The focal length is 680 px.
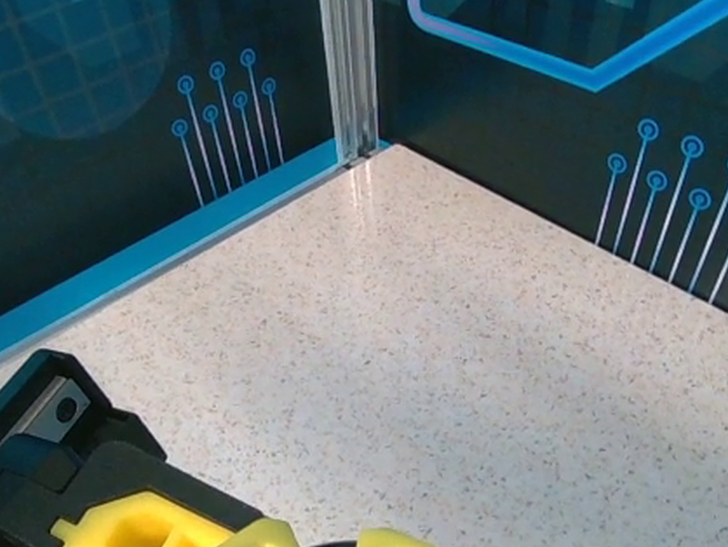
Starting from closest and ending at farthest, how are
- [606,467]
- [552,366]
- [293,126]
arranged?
[606,467]
[552,366]
[293,126]

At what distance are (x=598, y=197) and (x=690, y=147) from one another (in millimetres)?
102

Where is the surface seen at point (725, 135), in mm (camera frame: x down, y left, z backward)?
(-100, -261, -513)

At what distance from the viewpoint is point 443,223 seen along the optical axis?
0.68 metres

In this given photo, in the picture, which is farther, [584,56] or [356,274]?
[356,274]

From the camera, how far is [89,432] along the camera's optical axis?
161mm

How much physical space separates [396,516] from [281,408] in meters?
0.13

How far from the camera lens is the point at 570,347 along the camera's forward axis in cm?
55.7

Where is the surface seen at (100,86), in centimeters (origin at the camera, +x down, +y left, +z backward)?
(-16.8, 23.7, -60.7)

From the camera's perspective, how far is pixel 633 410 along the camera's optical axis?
20.01 inches

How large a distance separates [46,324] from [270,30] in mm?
368

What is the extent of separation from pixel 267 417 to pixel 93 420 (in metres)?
0.36

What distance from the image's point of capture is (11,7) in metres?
0.53

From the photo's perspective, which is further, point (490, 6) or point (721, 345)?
point (490, 6)

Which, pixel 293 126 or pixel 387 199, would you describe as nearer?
pixel 387 199

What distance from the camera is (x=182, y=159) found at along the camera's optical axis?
702 millimetres

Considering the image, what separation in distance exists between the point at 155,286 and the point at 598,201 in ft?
1.36

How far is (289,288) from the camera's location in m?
0.63

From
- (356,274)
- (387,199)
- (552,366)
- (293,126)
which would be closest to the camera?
(552,366)

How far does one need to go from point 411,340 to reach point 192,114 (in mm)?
324

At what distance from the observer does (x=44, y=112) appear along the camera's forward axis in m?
0.58

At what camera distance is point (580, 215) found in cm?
64.9

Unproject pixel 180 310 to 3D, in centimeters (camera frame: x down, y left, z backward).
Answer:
(3.4, 16.8, -61.3)
